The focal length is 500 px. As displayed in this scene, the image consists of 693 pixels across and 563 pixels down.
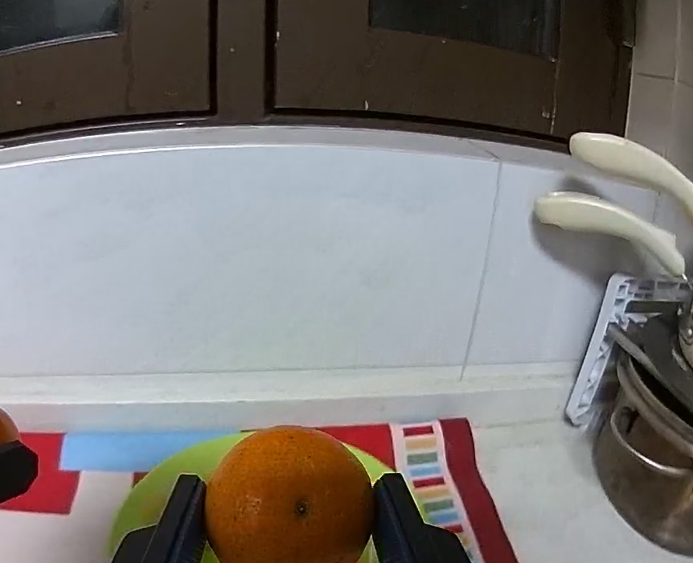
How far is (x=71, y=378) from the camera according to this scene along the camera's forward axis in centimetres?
37.1

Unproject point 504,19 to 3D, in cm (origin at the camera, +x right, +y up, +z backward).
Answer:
(14.7, 24.1, -39.2)

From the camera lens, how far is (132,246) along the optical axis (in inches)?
13.43

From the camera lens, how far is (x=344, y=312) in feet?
1.299

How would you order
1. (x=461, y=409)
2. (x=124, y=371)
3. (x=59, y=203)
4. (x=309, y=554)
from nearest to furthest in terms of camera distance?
(x=309, y=554)
(x=59, y=203)
(x=124, y=371)
(x=461, y=409)

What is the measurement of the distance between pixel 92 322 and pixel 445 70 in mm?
362

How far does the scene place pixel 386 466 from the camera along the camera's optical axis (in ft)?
1.256

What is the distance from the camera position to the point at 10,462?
0.118 m

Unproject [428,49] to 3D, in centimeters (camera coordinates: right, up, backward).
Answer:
(7.4, 19.9, -38.8)

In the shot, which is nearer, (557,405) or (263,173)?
(263,173)

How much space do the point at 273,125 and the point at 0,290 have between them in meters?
0.261

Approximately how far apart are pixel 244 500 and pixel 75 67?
1.267ft

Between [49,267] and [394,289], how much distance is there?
0.896 feet

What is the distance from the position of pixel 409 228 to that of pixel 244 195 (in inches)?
4.95

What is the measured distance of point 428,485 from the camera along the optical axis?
1.205 ft

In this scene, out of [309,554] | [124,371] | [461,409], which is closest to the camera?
[309,554]

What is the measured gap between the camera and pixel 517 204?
385 mm

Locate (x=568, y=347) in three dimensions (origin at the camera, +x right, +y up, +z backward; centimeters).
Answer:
(22.2, -5.8, -45.5)

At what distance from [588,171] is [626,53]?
6.31 inches

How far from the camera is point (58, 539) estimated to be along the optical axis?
0.277m

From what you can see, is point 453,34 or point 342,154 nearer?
point 342,154

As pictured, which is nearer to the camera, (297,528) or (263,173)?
(297,528)

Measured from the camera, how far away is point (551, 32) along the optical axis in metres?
0.401
